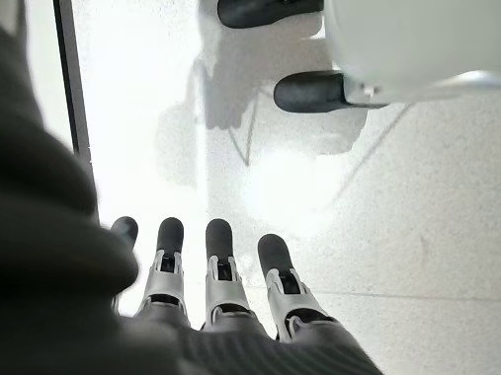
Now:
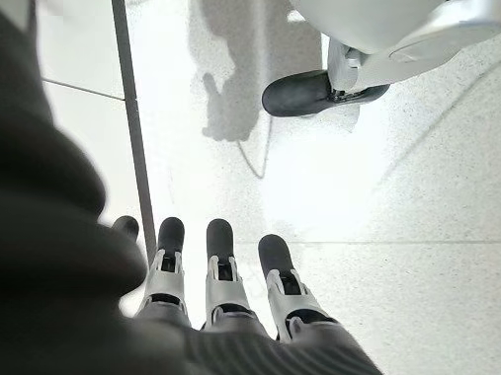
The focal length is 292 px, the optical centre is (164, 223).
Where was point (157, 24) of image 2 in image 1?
[108, 88]
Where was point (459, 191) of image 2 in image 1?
[362, 252]
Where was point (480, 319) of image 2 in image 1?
[381, 359]
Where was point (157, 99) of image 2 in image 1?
[109, 153]
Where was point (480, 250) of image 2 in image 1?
[380, 302]
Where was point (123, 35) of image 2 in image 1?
[76, 96]
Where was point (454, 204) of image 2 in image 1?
[357, 263]
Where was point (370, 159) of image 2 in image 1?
[289, 220]
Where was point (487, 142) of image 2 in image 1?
[386, 213]
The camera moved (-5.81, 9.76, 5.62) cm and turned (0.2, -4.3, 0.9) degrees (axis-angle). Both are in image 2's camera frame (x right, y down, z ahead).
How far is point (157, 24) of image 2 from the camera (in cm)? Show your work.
In image 1: (108, 88)
Lens distortion: small
Corrected for the turn = (108, 88) rotated by (-0.2, 4.3, -0.9) degrees = (128, 92)
Parallax in y = 92 - 24 = 68 px
Pixels from centre = 92 - 223 = -131 px
Depth = (focal length * move down - pixels from centre * move ahead) / parallax = (292 * 9.76 - (-131) * 5.62) / 68 = (2849.92 - (-736.22)) / 68 = 3586.14 / 68 = 52.7 cm
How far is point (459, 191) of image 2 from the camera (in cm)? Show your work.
In image 1: (362, 252)
Lens distortion: too large to triangulate
Depth by eye ~ 44.1 cm
